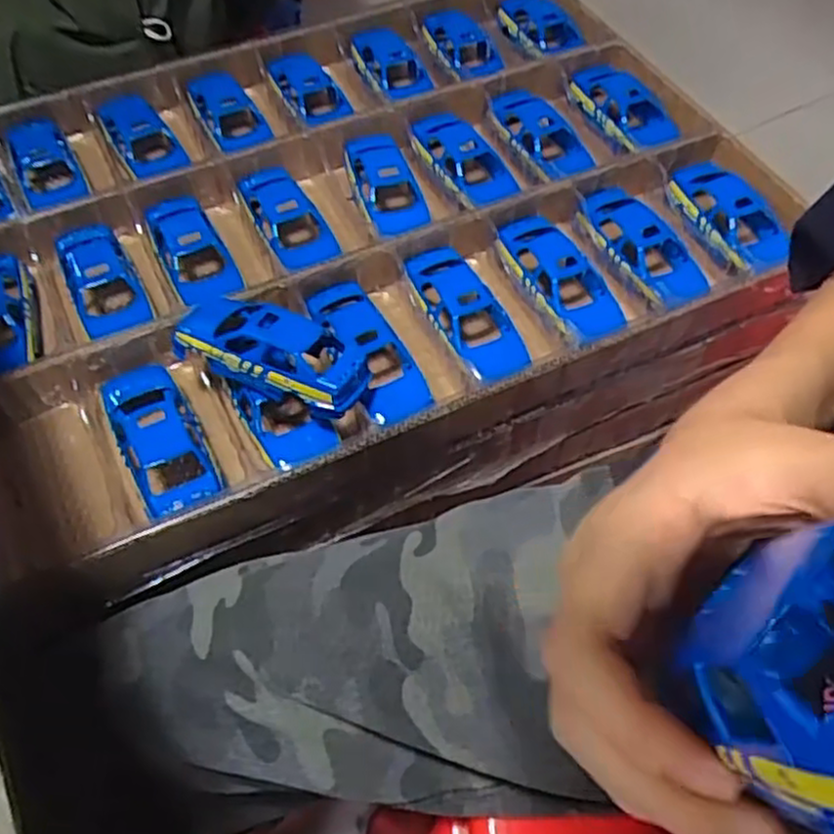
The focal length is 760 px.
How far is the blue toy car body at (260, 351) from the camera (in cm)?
49.6
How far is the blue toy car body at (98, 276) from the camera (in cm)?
56.5
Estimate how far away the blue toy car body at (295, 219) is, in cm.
61.2
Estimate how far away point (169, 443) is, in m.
0.47
